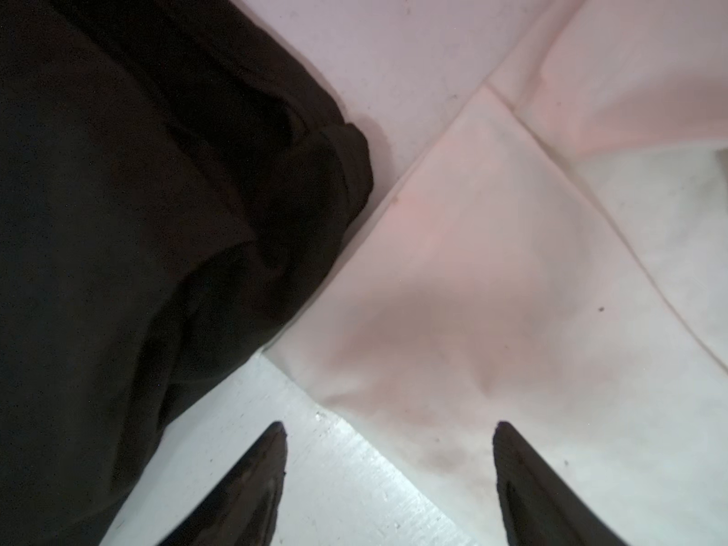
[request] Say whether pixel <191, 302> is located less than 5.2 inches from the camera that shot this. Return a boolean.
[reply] True
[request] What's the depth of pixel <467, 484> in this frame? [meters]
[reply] Around 0.119 meters
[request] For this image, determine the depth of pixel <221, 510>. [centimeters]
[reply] Around 6.6 centimeters
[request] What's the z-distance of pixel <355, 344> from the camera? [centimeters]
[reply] Around 11.5 centimeters
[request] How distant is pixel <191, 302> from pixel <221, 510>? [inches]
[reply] Around 1.8 inches
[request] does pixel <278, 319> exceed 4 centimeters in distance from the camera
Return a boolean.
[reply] True
